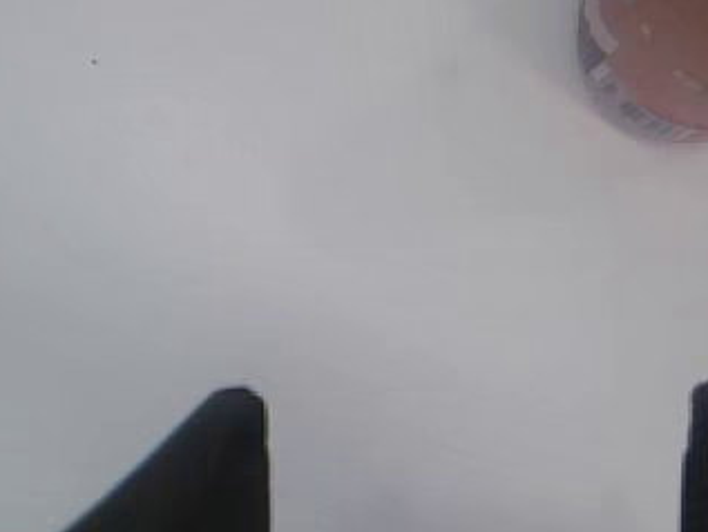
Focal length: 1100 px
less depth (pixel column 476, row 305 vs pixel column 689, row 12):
pixel column 689, row 12
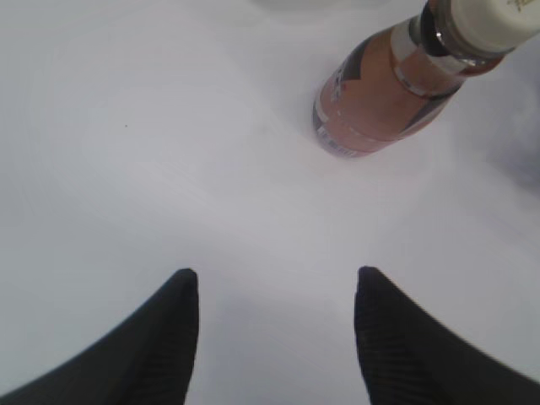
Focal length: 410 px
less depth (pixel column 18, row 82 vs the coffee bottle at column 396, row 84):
coffee bottle at column 396, row 84
